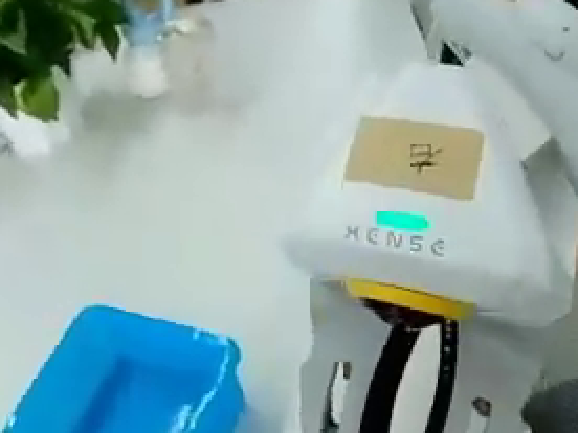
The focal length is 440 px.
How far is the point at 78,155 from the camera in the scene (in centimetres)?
60.4

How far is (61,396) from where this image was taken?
247 millimetres

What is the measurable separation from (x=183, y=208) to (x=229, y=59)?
507mm

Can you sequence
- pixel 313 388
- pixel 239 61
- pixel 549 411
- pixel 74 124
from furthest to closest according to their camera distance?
pixel 239 61 > pixel 74 124 > pixel 549 411 > pixel 313 388

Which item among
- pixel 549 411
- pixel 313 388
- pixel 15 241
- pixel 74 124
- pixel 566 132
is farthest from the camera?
pixel 74 124

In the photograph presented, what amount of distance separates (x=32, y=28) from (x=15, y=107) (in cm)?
11.9

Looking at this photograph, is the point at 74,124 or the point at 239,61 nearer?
the point at 74,124

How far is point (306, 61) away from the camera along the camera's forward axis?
786mm

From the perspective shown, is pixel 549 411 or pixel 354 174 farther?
pixel 549 411

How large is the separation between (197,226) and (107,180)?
182mm

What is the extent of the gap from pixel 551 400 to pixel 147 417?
0.27m

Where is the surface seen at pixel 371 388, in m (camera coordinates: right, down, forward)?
(0.028, 0.058, 0.140)

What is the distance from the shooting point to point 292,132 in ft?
1.82

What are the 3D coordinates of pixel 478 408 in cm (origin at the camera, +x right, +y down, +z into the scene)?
(6.2, 6.2, 12.5)

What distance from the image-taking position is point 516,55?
0.07 metres

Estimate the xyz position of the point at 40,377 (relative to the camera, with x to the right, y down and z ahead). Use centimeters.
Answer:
(-16.0, 9.4, 23.5)

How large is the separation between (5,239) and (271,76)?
0.49m

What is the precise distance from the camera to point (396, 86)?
8.5 cm

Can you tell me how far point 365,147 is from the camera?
0.269ft

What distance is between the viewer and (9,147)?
0.71 meters

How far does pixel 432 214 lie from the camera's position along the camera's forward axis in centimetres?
7.3

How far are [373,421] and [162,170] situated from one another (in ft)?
1.45

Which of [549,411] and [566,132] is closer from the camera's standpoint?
[566,132]
